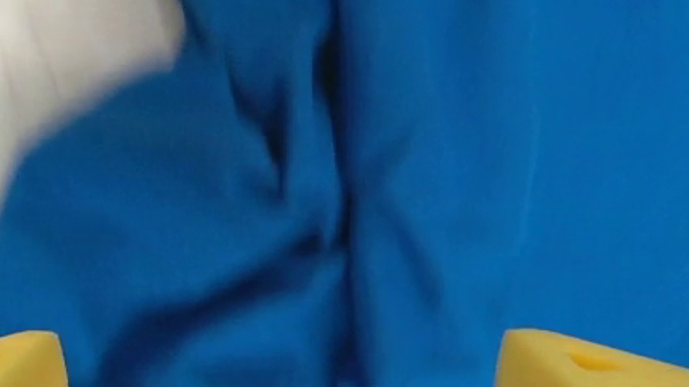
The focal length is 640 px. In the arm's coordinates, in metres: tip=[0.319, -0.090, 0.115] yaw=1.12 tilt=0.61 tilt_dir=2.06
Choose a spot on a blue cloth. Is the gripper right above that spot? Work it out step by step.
Blue cloth: at (481, 94)
Where the gripper would land: (157, 262)
Error right in the picture ≈ 0.101 m
Error up in the picture ≈ 0.047 m
Picture right, in the arm's axes = (cos(yaw), sin(yaw)) = (cos(1.12), sin(1.12)) = (0.436, 0.900)
Picture up, in the arm's axes = (-sin(yaw), cos(yaw)) = (-0.900, 0.436)
Move = error right × picture right + error up × picture up = 0.101 × (0.436, 0.900) + 0.047 × (-0.900, 0.436) = (0.002, 0.111) m
Target = tip + move = (0.319, -0.090) + (0.002, 0.111) = (0.321, 0.021) m
Length of the move = √(0.002² + 0.111²) = 0.111 m
Lined up (within 0.02 m)? 0.111 ≥ 0.02, so no
